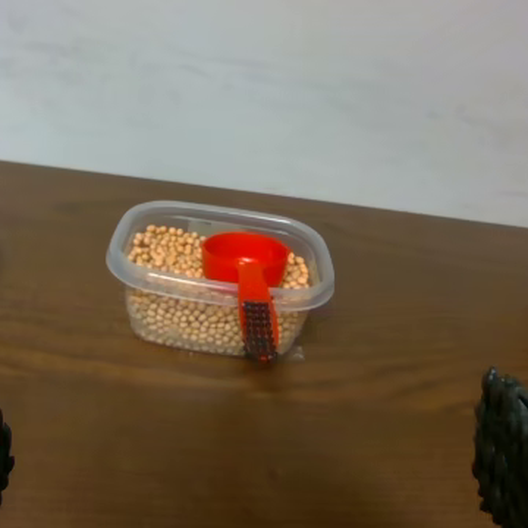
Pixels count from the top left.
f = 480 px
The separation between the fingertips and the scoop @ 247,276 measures 219 millimeters.
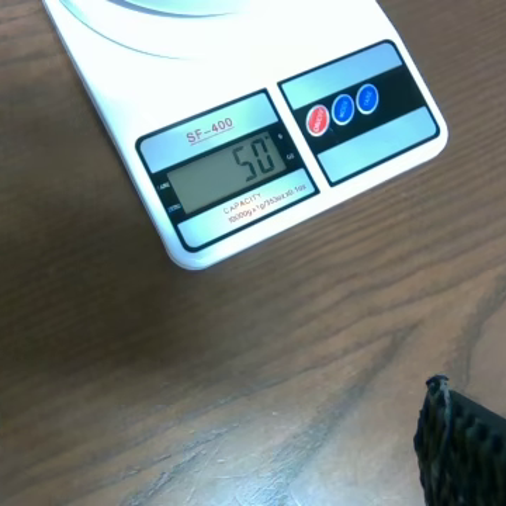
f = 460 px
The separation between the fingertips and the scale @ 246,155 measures 135 millimeters.
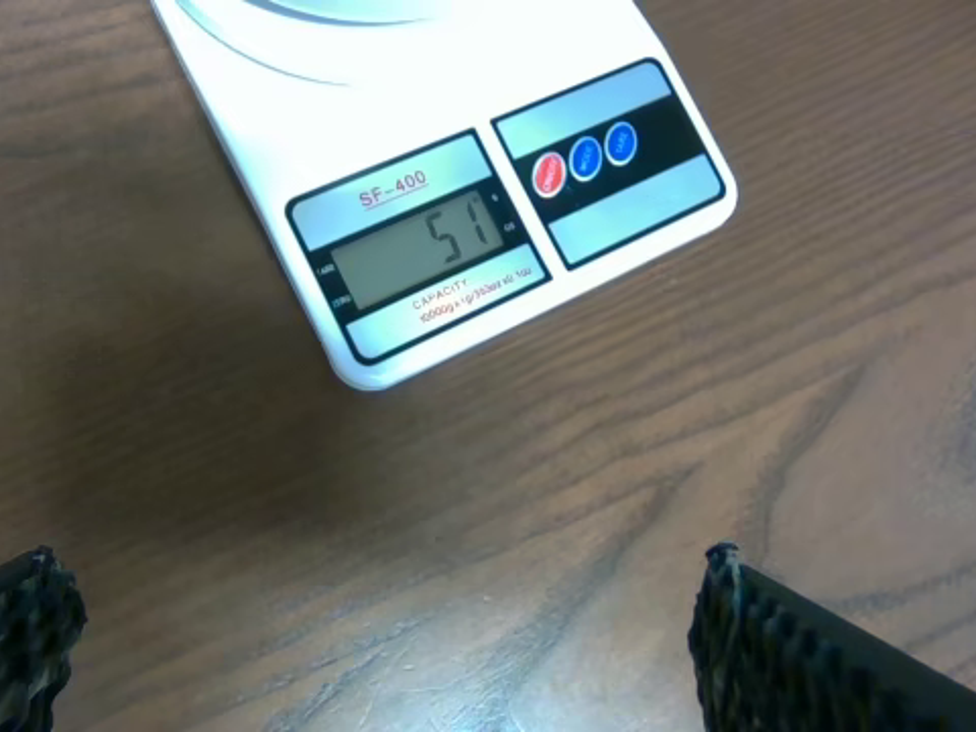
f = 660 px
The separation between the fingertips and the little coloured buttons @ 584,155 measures 171 millimeters.
